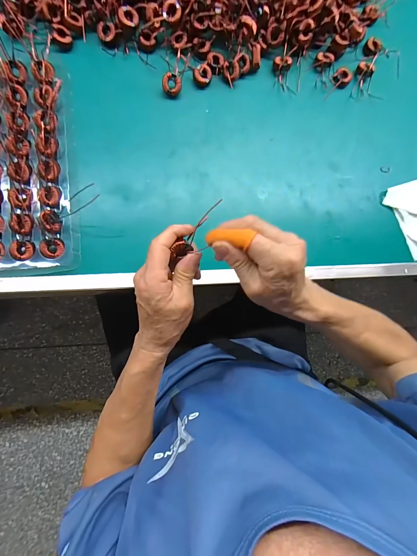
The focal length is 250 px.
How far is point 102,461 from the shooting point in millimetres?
296

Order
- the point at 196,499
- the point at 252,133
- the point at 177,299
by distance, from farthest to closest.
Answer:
the point at 252,133 > the point at 177,299 > the point at 196,499

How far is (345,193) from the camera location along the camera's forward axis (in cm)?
38.9

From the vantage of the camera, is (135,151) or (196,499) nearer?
(196,499)

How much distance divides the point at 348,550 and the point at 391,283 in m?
1.40

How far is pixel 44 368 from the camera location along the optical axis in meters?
0.96

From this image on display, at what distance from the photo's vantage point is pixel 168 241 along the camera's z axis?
0.25 m

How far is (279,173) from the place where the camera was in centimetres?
38.4

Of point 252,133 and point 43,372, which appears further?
point 43,372

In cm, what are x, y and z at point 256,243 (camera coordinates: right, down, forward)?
(4.2, -3.1, 22.2)

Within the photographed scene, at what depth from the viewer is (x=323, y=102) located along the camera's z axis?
15.94 inches

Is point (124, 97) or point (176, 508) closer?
point (176, 508)

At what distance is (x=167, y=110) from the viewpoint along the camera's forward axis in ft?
1.23

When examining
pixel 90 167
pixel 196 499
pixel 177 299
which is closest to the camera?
pixel 196 499

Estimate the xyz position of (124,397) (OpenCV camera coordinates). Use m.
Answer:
(-0.096, 0.137, 0.291)

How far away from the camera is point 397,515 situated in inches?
5.80

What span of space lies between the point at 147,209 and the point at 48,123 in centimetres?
16.4

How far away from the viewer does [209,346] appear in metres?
0.49

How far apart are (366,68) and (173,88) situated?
308 mm

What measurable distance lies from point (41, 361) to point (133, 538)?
3.192 ft

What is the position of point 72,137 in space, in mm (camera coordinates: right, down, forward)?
(-181, -188, 341)

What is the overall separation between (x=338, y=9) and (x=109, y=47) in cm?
33.7

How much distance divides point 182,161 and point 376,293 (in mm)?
1159
